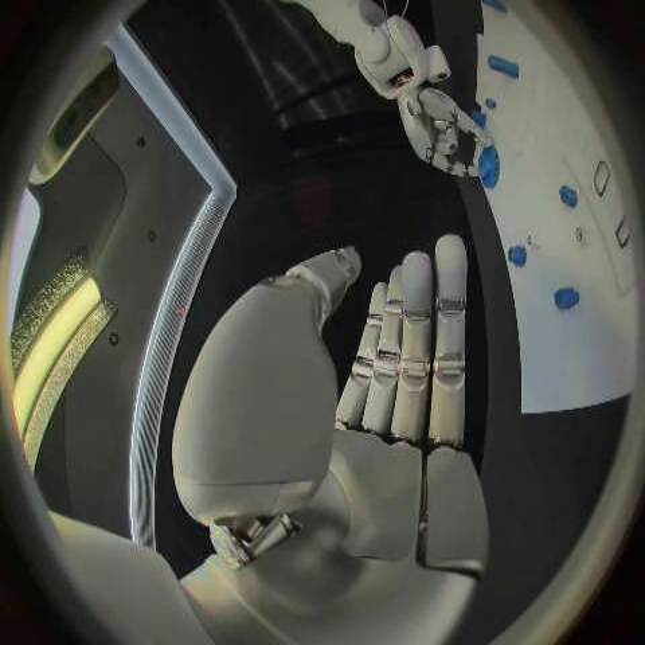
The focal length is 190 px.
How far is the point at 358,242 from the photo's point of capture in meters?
0.777

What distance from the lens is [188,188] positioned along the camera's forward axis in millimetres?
1219

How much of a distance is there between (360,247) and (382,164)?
0.549 m

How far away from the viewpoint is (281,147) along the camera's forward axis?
1322 millimetres

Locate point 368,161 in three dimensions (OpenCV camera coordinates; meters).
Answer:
(0.279, -0.811, 0.950)

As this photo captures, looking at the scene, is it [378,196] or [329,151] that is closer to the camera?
[378,196]

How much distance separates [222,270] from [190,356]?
523mm

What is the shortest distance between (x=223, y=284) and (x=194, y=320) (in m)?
0.319

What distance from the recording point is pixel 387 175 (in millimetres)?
852

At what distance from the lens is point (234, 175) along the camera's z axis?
1.603 meters

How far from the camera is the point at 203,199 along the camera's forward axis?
134.9 cm

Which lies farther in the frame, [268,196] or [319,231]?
[268,196]

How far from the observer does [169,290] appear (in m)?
1.071

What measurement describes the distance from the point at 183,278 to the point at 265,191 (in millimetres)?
871

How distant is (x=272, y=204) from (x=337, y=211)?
57.8 centimetres

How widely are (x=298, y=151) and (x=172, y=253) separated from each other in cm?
125.7

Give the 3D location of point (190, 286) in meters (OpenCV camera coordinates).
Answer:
(-1.055, -0.230, 1.191)

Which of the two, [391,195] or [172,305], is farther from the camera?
[172,305]

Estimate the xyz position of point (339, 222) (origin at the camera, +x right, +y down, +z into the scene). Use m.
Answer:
(0.076, -0.409, 0.865)

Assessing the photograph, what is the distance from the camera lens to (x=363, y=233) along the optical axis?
786 mm

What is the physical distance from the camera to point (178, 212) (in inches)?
45.10
